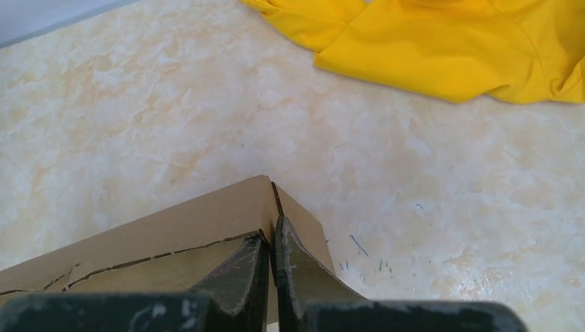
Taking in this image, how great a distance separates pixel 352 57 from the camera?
349 millimetres

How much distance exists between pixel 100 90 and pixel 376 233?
0.377 metres

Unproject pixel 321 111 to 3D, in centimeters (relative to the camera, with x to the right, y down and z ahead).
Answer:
(3.0, -5.6, 37.2)

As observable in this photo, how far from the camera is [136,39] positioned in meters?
0.453

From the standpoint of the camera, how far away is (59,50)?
47.8 cm

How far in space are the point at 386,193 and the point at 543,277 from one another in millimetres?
143

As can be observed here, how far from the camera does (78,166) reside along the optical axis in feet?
1.369

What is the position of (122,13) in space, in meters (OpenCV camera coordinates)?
(-0.229, -0.205, 0.472)

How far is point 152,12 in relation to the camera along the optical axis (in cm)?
46.1

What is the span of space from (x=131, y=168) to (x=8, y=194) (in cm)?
17.4

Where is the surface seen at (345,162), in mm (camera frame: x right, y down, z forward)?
(52, -3, 352)

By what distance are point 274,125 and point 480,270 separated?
0.776ft

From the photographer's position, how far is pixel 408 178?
0.335 metres

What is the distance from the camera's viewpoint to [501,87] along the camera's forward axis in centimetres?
31.4

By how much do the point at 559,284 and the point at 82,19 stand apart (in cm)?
62.3

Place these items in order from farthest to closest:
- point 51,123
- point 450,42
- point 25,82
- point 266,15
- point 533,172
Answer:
point 25,82 > point 51,123 > point 266,15 > point 450,42 > point 533,172

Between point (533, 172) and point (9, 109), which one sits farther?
point (9, 109)

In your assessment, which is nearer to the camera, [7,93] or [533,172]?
[533,172]

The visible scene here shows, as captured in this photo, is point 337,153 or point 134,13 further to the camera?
point 134,13

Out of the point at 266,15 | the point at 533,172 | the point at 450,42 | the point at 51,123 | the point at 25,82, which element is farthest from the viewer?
the point at 25,82

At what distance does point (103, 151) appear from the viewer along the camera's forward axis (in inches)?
16.34

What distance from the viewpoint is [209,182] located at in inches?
14.81

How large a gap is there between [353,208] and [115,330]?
1.041ft
